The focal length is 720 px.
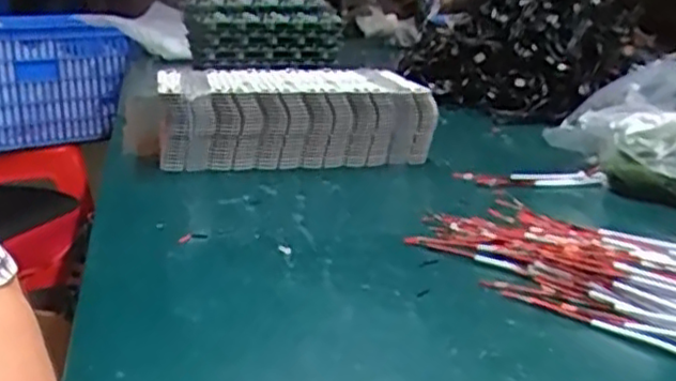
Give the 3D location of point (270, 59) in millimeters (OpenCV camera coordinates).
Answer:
(-103, -199, 1086)

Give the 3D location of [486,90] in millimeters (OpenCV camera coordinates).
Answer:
(212, -143, 1025)

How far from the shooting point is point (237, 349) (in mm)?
414

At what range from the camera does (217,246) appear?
557mm

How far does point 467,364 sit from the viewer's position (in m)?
0.41

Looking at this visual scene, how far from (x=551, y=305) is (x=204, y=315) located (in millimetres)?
226

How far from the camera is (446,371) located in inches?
15.71

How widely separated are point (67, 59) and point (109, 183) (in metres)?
1.17

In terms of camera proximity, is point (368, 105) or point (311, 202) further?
point (368, 105)

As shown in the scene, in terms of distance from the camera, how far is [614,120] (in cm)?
72.4

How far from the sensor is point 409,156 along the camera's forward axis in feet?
2.57

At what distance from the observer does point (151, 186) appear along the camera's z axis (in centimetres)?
68.8

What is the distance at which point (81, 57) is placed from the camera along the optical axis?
171.8 centimetres

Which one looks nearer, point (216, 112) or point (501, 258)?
point (501, 258)

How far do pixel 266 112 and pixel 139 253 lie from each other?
26.6 cm

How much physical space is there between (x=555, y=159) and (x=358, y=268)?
0.39m

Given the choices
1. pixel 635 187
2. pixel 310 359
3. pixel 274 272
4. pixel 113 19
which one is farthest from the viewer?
pixel 113 19

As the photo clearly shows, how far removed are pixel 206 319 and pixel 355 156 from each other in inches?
14.70

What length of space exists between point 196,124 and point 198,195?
9.1 centimetres

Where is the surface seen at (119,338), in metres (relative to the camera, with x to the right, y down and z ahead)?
(-0.128, 0.087, 0.419)

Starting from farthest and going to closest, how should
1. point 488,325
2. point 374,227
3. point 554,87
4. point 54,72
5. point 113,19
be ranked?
1. point 54,72
2. point 113,19
3. point 554,87
4. point 374,227
5. point 488,325

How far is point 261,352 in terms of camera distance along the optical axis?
413mm
